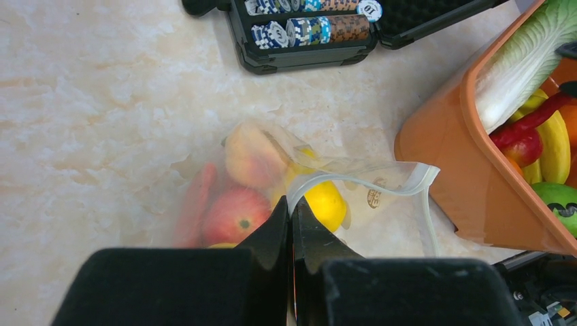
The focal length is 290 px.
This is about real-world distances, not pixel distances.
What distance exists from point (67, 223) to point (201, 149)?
166 mm

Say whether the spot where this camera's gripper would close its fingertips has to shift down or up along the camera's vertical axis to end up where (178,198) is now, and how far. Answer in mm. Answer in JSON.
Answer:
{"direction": "down", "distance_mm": 24}

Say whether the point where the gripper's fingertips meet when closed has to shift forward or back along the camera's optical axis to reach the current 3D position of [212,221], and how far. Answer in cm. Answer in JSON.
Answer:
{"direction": "forward", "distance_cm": 13.8}

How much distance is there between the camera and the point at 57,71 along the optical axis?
35.2 centimetres

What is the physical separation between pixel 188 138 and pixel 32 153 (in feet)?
0.548

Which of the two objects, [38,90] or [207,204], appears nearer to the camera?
[207,204]

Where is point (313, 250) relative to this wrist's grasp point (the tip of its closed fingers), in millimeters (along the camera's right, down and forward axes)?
(6, 5, -68)

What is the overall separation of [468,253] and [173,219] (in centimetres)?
44.6

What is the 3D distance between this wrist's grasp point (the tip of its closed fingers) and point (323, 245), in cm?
6.4

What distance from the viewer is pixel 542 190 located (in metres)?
0.381

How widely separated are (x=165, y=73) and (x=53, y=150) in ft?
0.519

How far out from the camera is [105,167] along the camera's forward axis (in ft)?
1.123

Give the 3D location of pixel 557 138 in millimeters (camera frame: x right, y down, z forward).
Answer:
(418, -38, 459)

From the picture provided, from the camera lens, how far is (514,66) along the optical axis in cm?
35.7

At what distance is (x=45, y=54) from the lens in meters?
0.353

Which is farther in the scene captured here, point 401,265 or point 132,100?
point 132,100

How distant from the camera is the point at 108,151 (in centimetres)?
34.7

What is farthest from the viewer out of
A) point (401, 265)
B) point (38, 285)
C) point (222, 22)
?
point (222, 22)

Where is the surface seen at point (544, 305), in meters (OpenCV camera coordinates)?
(0.403, 0.229, 0.466)

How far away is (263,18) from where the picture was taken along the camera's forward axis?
39.4 centimetres

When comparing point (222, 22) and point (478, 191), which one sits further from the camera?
point (222, 22)

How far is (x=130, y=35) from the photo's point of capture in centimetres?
39.0

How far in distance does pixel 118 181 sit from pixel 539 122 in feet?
1.935

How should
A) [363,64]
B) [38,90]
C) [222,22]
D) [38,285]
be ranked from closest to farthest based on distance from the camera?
[38,285]
[38,90]
[222,22]
[363,64]

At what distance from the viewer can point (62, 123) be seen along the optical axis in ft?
1.117

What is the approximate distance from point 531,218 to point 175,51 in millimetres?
480

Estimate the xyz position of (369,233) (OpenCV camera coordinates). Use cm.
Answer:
(11.1, 10.1, 42.4)
